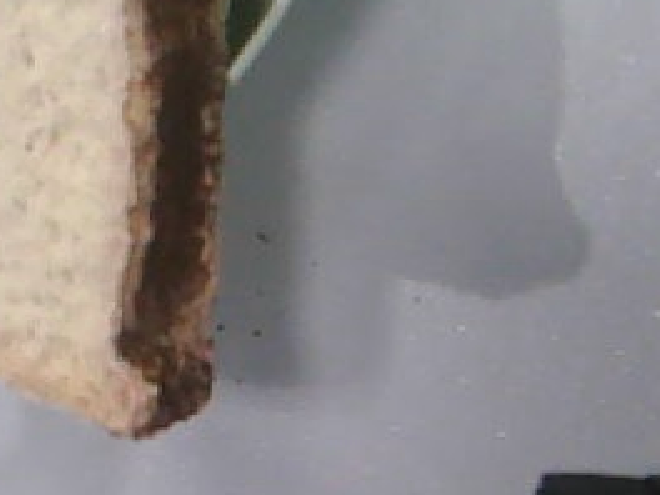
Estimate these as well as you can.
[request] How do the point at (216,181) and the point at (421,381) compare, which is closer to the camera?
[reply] The point at (216,181).
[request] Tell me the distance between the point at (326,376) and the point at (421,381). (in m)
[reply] 0.016 m.
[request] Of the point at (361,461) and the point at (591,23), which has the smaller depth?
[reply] The point at (591,23).
